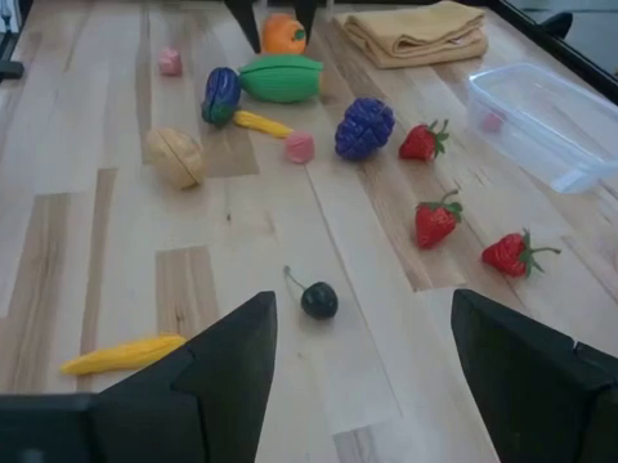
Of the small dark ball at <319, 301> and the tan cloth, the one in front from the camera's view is the small dark ball.
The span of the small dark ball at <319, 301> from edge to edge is 2.3 cm.
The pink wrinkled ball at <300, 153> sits 38.5 cm from the camera.
